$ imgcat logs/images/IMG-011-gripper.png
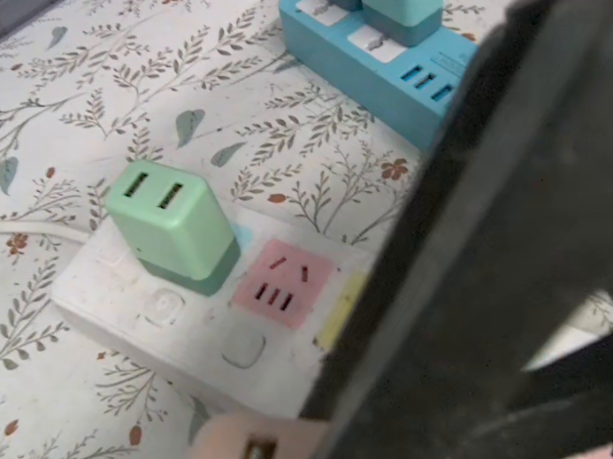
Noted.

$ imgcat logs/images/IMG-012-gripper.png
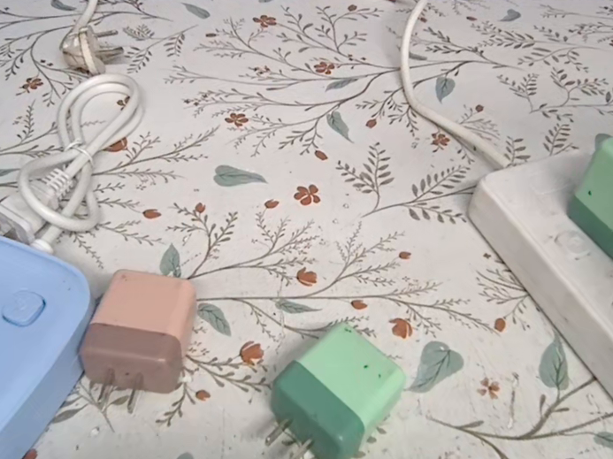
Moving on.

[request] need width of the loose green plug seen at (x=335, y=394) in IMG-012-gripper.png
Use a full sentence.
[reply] The loose green plug seen at (x=335, y=394) in IMG-012-gripper.png is approximately 4.3 cm in width.
